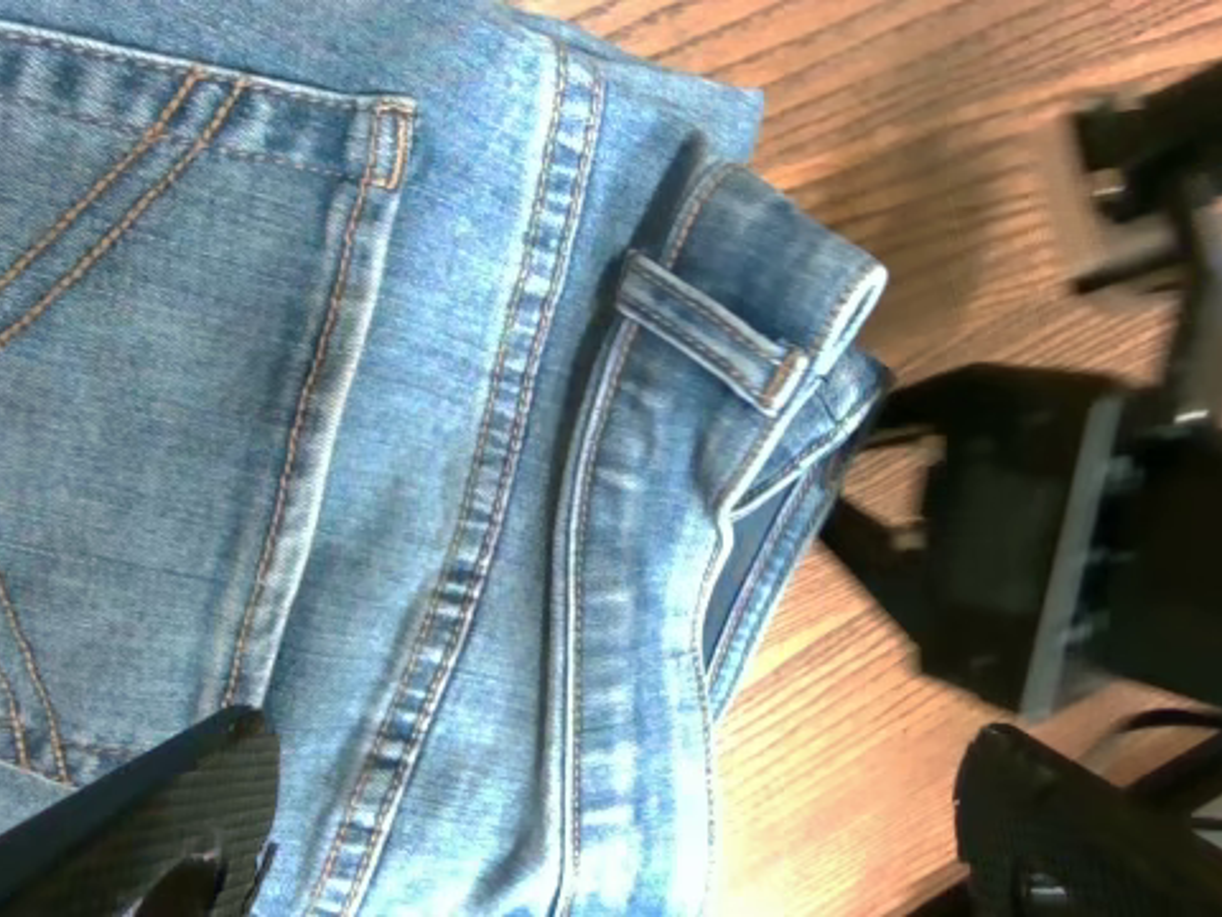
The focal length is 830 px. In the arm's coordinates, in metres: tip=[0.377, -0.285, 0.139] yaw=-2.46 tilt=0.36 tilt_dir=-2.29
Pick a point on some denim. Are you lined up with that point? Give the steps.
Denim: pixel (347, 385)
Where the gripper would land: (465, 458)
Error right in the picture ≈ -0.022 m
Error up in the picture ≈ 0.019 m
Picture right, in the arm's axes = (cos(yaw), sin(yaw)) = (cos(-2.46), sin(-2.46)) = (-0.777, -0.630)
Picture up, in the arm's axes = (-sin(yaw), cos(yaw)) = (0.630, -0.777)
Move = error right × picture right + error up × picture up = -0.022 × (-0.777, -0.630) + 0.019 × (0.630, -0.777) = (0.029, -0.001) m
Target = tip + move = (0.377, -0.285) + (0.029, -0.001) = (0.406, -0.286) m
Distance to move = √(0.029² + (-0.001)²) = 0.029 m
Lined up (within 0.02 m)? 0.029 ≥ 0.02, so no
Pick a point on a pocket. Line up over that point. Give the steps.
Pocket: pixel (103, 212)
Where the gripper would land: (465, 458)
Error right in the picture ≈ -0.057 m
Error up in the picture ≈ 0.052 m
Picture right, in the arm's axes = (cos(yaw), sin(yaw)) = (cos(-2.46), sin(-2.46)) = (-0.777, -0.630)
Picture up, in the arm's axes = (-sin(yaw), cos(yaw)) = (0.630, -0.777)
Move = error right × picture right + error up × picture up = -0.057 × (-0.777, -0.630) + 0.052 × (0.630, -0.777) = (0.077, -0.004) m
Target = tip + move = (0.377, -0.285) + (0.077, -0.004) = (0.454, -0.289) m
Distance to move = √(0.077² + (-0.004)²) = 0.077 m
Already lined up (within 0.02 m)? 0.077 ≥ 0.02, so no
